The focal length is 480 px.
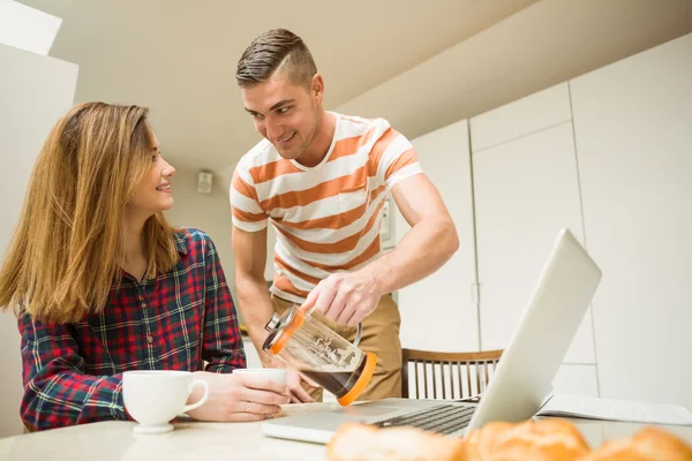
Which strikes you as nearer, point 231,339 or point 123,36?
point 231,339

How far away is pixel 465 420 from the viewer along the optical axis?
0.60 metres

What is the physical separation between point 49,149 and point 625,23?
2.11 m

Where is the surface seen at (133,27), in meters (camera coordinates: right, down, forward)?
(-0.99, -0.95, 2.23)

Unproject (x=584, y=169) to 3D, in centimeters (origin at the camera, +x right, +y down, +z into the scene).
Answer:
(99, -25, 200)

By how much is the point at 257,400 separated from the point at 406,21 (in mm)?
1943

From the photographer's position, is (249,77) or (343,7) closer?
(249,77)

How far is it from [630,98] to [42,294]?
204 centimetres

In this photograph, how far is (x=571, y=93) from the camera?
2.08 metres

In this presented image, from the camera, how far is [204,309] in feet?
3.40

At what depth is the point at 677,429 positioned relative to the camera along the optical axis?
1.91ft

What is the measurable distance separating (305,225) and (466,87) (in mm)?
1598

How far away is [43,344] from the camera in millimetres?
749

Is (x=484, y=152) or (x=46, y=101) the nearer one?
(x=46, y=101)

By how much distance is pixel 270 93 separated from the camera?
1133 millimetres

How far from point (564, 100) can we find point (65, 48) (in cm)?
239

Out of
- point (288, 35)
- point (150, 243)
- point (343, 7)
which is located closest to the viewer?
point (150, 243)

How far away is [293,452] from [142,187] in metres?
0.70

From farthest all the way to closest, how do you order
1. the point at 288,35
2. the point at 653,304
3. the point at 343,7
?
the point at 343,7 → the point at 653,304 → the point at 288,35

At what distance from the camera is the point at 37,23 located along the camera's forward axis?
2.18 metres

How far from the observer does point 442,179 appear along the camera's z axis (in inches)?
102

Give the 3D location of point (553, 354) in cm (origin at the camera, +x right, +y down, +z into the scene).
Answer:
(24, 14, 55)

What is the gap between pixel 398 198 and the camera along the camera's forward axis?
1158 mm
